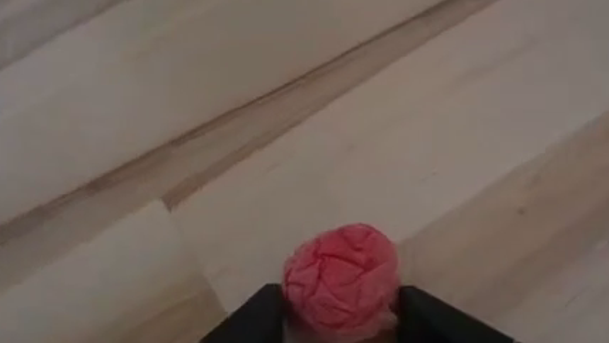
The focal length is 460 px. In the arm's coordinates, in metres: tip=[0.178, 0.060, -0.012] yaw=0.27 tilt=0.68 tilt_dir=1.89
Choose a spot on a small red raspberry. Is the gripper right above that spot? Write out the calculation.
Small red raspberry: pixel (339, 282)
Going straight down, the gripper lands at: (341, 311)
Error right in the image: about -0.001 m
Error up in the image: about 0.004 m
Image right, in the arm's axes = (cos(yaw), sin(yaw)) = (cos(0.27), sin(0.27)) = (0.964, 0.267)
Image up, in the arm's axes = (-sin(yaw), cos(yaw)) = (-0.267, 0.964)
Move = error right * image right + error up * image up = -0.001 * (0.964, 0.267) + 0.004 * (-0.267, 0.964) = (-0.002, 0.004) m
Goal = tip + move = (0.178, 0.060) + (-0.002, 0.004) = (0.176, 0.064) m
Length of the move = sqrt((-0.002)^2 + 0.004^2) = 0.004 m
Lined up (within 0.02 m)? 0.004 < 0.02, so yes
